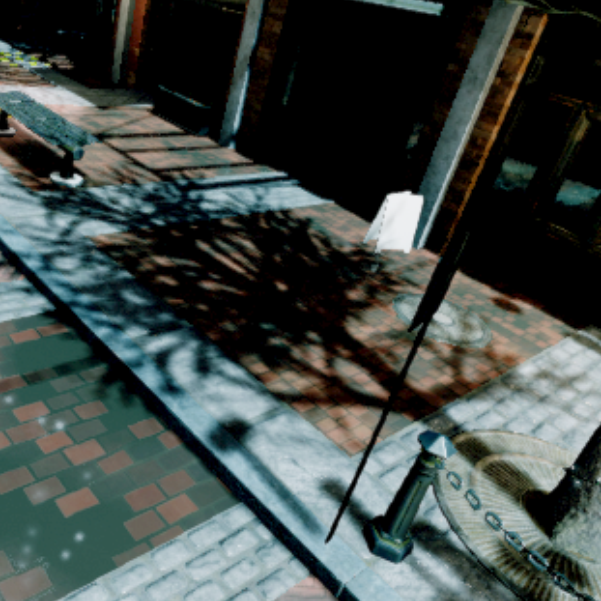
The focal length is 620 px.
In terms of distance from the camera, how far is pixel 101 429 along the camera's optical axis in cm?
422

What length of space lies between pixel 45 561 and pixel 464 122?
22.9 ft

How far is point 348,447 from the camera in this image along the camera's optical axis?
4.75 metres

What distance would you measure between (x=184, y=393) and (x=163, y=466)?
0.67m

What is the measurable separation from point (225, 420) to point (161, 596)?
4.73 feet

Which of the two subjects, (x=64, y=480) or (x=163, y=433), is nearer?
(x=64, y=480)

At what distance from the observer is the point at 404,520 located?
383 cm

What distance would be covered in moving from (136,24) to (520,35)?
8.40 meters

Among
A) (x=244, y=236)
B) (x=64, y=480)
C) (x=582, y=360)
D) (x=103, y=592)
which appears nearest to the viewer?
(x=103, y=592)

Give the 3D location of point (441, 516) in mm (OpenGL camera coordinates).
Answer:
(880, -1434, -4392)

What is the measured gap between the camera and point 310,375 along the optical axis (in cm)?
542

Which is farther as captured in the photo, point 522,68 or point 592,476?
point 522,68

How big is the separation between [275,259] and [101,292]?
238 centimetres

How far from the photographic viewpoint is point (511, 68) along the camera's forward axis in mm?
7874

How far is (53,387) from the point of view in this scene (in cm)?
443

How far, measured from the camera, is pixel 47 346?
4.83 metres

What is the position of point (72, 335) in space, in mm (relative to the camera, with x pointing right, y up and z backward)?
(-1980, -303, -5068)

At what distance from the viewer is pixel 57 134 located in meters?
7.54

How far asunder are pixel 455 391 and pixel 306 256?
257cm

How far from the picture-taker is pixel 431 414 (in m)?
5.42

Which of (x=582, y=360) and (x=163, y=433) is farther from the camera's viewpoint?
(x=582, y=360)

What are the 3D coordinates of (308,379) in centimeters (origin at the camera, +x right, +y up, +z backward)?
(2, -67, -536)

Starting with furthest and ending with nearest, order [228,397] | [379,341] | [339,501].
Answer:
[379,341] → [228,397] → [339,501]
